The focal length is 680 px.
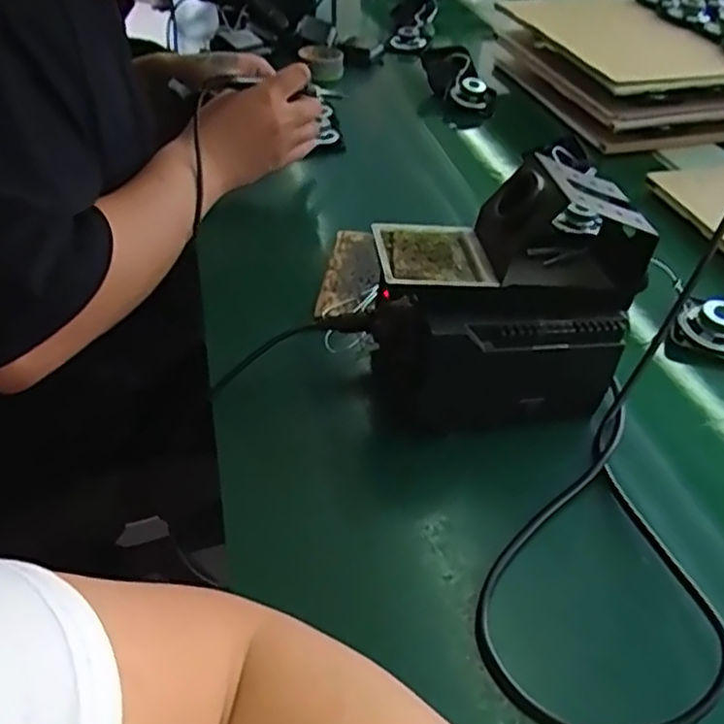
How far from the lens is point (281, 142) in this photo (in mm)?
655

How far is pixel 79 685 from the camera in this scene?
0.632ft

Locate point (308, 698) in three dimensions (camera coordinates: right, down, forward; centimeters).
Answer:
(-2.0, 12.7, 25.6)

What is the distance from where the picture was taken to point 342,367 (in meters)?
0.52

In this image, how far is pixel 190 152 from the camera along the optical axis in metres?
0.60

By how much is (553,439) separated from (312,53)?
73.8 cm

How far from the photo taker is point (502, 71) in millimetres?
1048

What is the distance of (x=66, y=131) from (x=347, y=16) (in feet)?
1.53

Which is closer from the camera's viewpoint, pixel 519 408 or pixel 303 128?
pixel 519 408

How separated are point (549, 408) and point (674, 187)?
1.283 ft

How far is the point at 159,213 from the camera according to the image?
0.58 m

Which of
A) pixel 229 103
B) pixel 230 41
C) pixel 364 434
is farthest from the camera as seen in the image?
pixel 230 41

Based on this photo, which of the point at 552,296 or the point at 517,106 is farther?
the point at 517,106

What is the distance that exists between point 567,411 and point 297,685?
0.932ft

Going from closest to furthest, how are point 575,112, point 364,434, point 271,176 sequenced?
1. point 364,434
2. point 271,176
3. point 575,112

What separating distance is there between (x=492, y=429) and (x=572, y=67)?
1.840ft

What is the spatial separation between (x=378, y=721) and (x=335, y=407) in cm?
26.6

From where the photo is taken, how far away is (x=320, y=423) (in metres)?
0.49

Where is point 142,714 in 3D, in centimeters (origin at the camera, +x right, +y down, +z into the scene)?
(-7.8, 12.5, 23.9)

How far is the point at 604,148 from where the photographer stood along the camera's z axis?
798 millimetres

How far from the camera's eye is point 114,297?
54.1 cm

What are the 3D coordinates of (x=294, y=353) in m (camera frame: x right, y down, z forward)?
(-0.050, -0.006, 0.498)

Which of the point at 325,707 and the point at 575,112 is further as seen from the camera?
the point at 575,112
